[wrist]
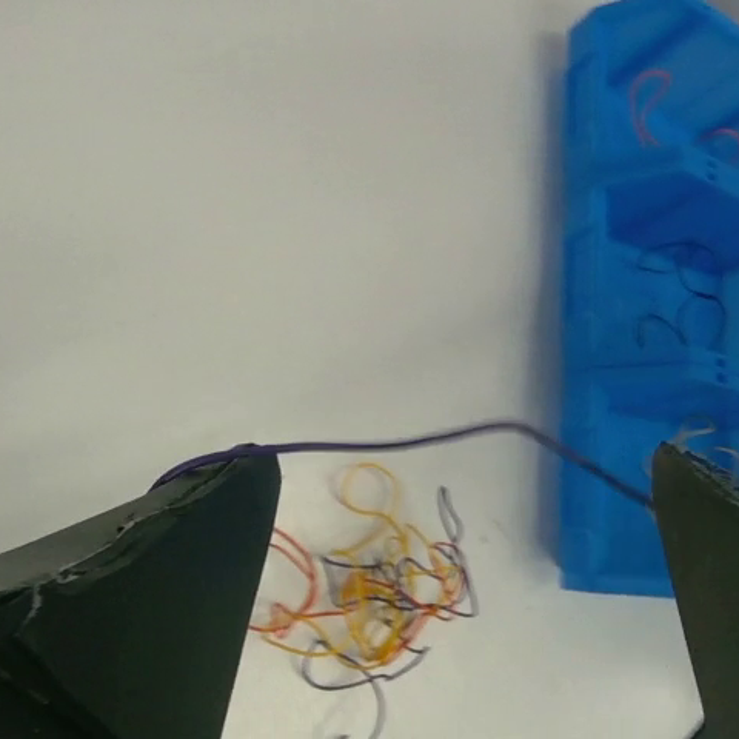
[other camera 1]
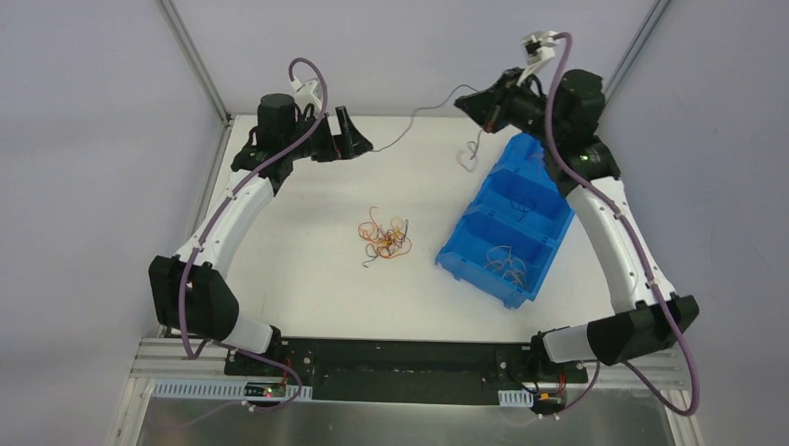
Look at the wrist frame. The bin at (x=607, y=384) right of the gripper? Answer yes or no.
Yes
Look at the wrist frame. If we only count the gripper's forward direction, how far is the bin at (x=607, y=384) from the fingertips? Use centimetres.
21.1 cm
